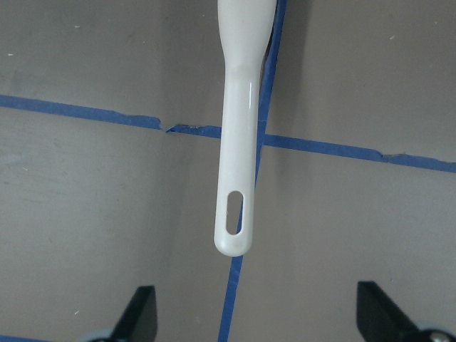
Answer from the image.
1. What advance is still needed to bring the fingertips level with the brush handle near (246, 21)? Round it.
around 6 cm
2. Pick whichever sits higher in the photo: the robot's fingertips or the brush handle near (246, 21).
the brush handle near (246, 21)
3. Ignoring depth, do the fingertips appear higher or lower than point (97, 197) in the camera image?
lower
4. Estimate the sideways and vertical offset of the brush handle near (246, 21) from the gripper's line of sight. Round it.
left by 0 cm; up by 15 cm
